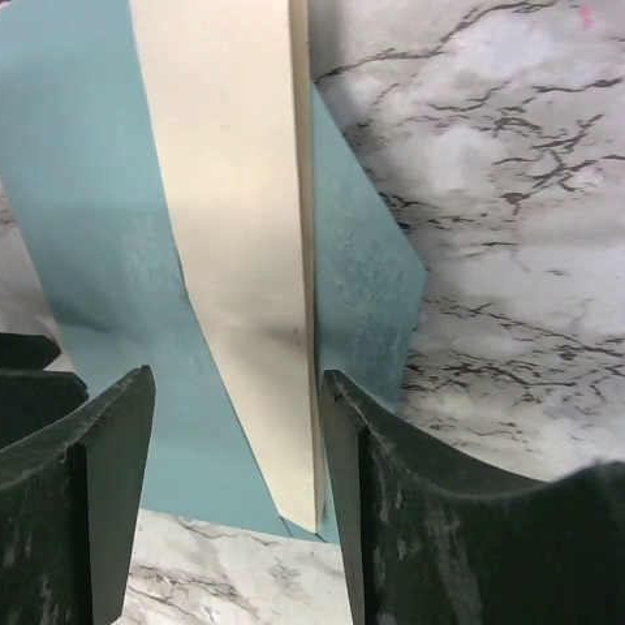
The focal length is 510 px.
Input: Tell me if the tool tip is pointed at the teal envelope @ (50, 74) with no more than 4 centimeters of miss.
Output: No.
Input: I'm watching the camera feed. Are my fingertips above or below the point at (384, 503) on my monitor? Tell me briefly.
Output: The fingertips appear above the point at (384, 503) in the frame.
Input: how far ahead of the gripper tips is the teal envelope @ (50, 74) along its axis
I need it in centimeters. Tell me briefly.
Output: Approximately 10.3 centimeters.
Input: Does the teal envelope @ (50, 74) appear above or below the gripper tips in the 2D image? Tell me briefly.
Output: In the 2D image, the teal envelope @ (50, 74) is above the gripper tips.
